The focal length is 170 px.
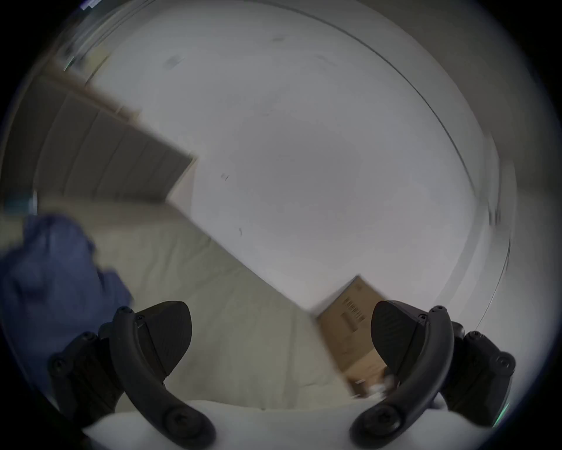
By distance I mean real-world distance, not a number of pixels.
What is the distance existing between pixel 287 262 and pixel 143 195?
1026 millimetres

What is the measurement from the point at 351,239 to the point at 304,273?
445mm

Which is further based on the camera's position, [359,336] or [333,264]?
[333,264]

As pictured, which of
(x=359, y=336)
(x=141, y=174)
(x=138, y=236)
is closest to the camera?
(x=138, y=236)

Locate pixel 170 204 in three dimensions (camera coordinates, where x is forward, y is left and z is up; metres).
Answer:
(0.993, 0.770, 0.148)

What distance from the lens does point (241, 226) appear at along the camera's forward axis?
3.657 feet

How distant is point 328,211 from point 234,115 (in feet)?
3.265

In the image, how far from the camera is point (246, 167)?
42.40 inches

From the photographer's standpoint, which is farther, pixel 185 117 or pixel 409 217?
pixel 409 217

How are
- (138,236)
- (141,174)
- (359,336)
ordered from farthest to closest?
(359,336) > (141,174) > (138,236)

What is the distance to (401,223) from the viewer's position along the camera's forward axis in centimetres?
124.5

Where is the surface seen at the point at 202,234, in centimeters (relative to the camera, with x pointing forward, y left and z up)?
(102.9, 52.2, -5.8)

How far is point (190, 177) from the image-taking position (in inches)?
40.94

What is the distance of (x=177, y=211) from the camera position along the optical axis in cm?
101.2

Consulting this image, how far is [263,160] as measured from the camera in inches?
42.65

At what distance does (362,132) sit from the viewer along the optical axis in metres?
1.132

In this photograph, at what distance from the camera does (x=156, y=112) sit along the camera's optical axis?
930mm

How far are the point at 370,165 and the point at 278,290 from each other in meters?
1.222

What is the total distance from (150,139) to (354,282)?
1.609 metres

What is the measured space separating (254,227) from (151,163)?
2.473 ft

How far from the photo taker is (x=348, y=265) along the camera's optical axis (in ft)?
4.035

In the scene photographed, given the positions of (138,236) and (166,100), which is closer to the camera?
(138,236)

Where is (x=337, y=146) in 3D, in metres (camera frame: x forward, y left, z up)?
(1.125, -0.423, 0.596)
